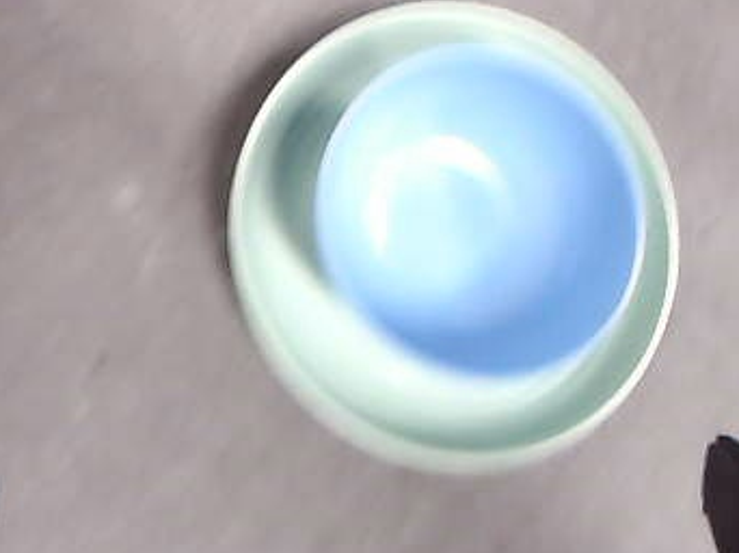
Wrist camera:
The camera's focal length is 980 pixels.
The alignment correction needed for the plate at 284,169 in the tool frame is 0.03 meters to the left and 0.05 meters down.
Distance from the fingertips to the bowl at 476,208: 0.33 meters.
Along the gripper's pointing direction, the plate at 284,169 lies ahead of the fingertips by 0.30 meters.
